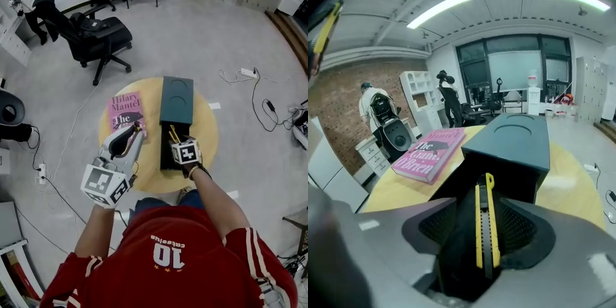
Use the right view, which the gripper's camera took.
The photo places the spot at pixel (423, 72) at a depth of 229 cm.
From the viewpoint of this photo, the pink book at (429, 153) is 26 cm away.
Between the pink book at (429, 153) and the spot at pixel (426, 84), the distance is 329 cm.
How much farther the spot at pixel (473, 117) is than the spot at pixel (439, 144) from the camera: 90 cm.
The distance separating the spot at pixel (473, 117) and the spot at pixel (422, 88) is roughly 239 cm.
